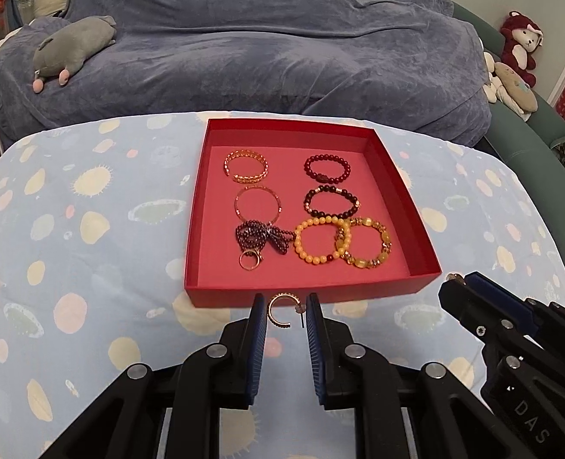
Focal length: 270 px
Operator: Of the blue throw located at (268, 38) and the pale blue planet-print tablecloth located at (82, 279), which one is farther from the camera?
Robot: The blue throw.
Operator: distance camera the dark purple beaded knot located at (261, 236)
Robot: 27.7 cm.
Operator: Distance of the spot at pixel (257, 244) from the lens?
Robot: 27.6 cm.
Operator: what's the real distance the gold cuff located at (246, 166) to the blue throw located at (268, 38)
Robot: 81.1 cm.
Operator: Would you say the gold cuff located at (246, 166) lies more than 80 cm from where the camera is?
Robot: No.
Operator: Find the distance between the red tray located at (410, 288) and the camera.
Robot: 25.0 cm.
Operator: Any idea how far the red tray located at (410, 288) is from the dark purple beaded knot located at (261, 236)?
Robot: 16.7 cm.
